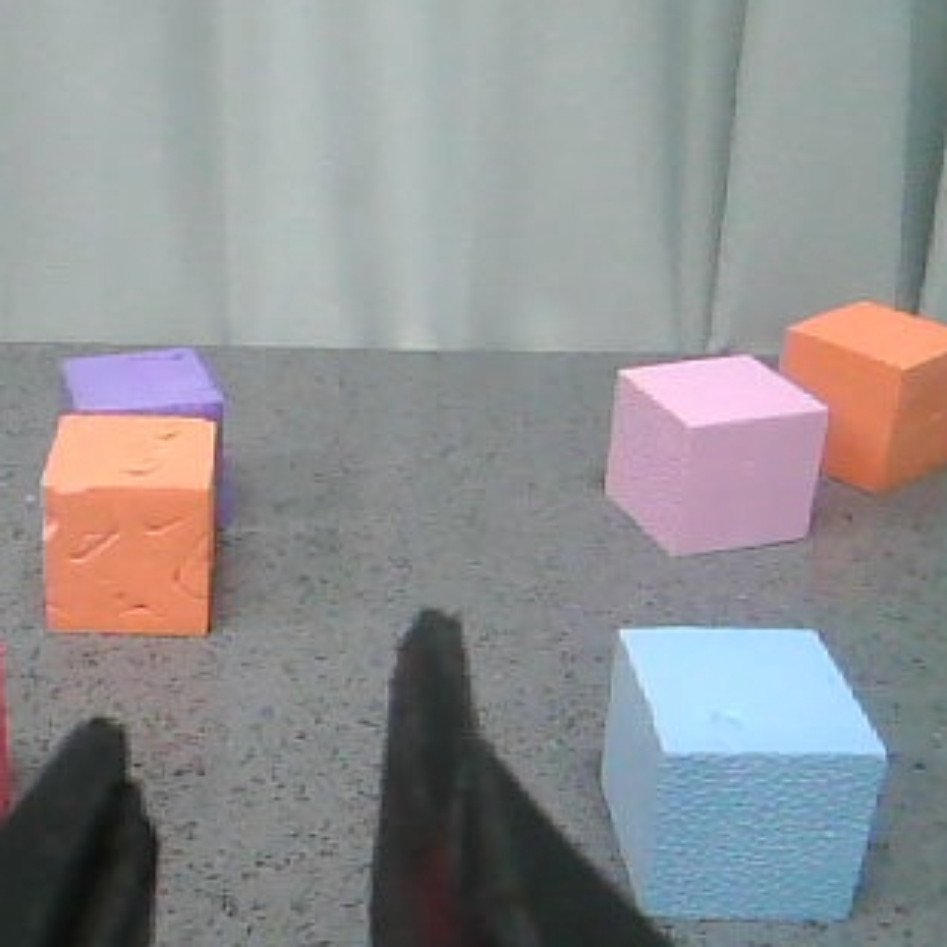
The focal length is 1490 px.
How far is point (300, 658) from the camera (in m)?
0.543
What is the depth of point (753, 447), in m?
0.598
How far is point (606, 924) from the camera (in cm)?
8.8
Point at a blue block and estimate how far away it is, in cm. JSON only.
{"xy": [740, 746], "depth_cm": 40.3}
